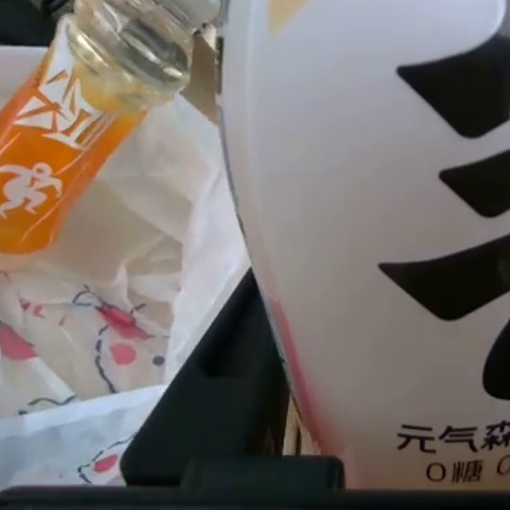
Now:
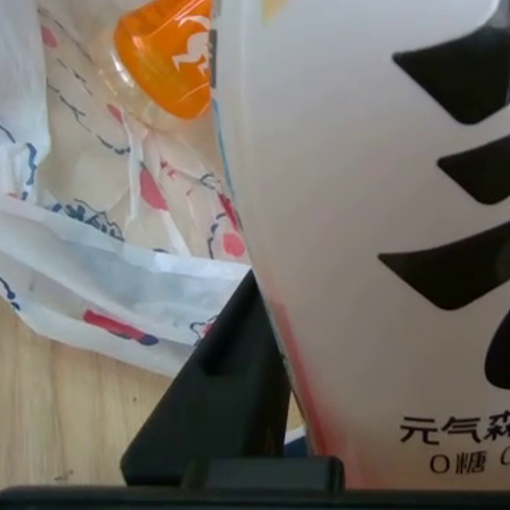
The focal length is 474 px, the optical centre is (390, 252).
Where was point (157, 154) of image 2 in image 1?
[16, 298]
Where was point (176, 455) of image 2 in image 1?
on the gripper
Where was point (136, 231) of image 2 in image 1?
[5, 394]
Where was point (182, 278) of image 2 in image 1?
[57, 429]
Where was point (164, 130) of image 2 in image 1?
[20, 267]
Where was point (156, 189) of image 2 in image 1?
[19, 339]
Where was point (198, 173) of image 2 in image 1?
[67, 297]
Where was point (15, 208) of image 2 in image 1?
out of view
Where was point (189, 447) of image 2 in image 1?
on the gripper
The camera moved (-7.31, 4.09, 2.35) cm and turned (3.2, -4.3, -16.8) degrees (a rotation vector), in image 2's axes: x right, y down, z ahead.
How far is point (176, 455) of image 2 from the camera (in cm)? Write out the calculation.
Same point in image 1: it moves with the camera, so can't triangulate
Depth ≈ 6.5 cm
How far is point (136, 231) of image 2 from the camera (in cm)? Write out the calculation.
Same point in image 1: (5, 394)
Lens distortion: small
With the camera's turn undone = (5, 394) rotated by (-3.2, 4.3, 16.8) degrees = (30, 306)
Shift in x = 30 - 136 = -106 px
Pixels from centre = 30 - 390 = -360 px
Depth = (focal length · move right - pixels from centre · move ahead) / shift = (474 · (-7.31) - (-360) · 2.35) / (-106) = (-3464.94 - (-846)) / (-106) = -2618.94 / (-106) = 24.7 cm
